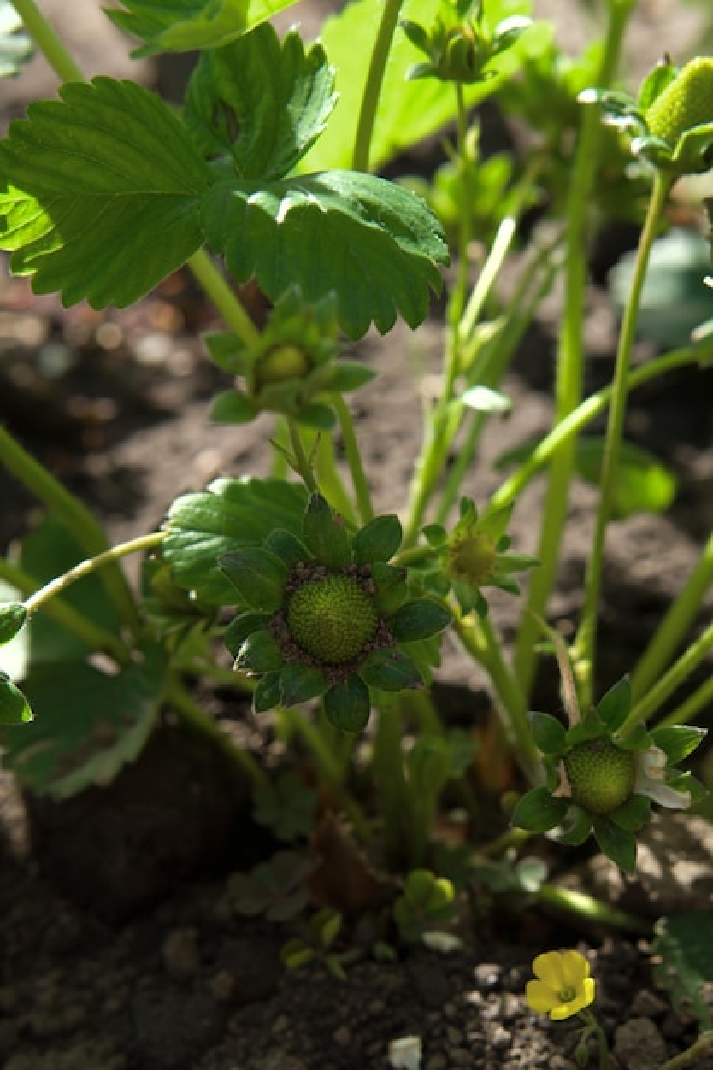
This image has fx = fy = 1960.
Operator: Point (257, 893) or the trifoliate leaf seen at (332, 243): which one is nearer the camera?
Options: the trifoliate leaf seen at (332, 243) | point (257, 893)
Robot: the trifoliate leaf seen at (332, 243)
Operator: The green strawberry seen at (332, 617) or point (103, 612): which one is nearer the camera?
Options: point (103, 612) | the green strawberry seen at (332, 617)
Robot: the green strawberry seen at (332, 617)
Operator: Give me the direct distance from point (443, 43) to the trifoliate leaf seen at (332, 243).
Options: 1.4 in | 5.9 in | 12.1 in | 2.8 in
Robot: 1.4 in
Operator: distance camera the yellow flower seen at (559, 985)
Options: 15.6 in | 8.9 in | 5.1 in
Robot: 8.9 in
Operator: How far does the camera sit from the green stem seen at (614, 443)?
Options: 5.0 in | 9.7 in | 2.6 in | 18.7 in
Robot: 9.7 in
